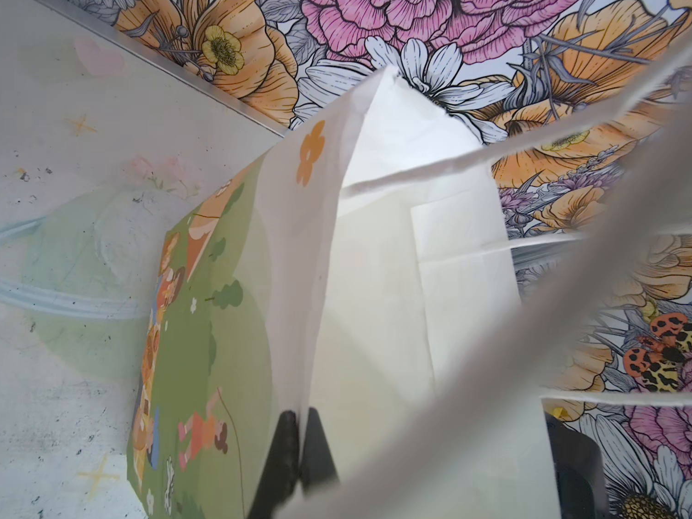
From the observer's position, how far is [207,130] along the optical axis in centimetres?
39.7

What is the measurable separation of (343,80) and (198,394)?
0.43m

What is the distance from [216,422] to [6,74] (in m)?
0.40

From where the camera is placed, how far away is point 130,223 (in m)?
0.30

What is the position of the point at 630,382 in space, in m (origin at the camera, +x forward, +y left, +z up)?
(0.707, -0.550, -0.226)

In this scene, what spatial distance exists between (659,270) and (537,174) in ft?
1.08

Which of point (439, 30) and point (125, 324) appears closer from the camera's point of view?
point (125, 324)

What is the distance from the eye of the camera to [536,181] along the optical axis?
0.65m

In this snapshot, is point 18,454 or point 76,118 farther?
point 76,118

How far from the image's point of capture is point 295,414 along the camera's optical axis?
88 mm

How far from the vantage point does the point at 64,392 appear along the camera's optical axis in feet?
0.78

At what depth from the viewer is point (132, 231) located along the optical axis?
304 millimetres

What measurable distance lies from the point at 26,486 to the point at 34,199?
0.23m

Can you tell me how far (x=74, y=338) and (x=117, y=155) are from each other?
189 mm

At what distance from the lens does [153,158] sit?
1.112 ft

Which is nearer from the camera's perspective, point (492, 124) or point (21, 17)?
point (21, 17)

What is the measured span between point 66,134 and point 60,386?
238 mm

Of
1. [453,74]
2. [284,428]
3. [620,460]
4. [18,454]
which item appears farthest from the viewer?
[620,460]

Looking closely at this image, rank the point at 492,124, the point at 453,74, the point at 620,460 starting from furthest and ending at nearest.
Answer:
the point at 620,460, the point at 492,124, the point at 453,74

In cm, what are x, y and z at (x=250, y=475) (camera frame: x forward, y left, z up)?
(10.6, 3.4, -7.1)

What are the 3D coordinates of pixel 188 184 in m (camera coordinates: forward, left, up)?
(0.360, 0.197, 0.088)

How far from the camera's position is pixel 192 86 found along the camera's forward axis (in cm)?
41.3

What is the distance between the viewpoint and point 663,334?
694 millimetres
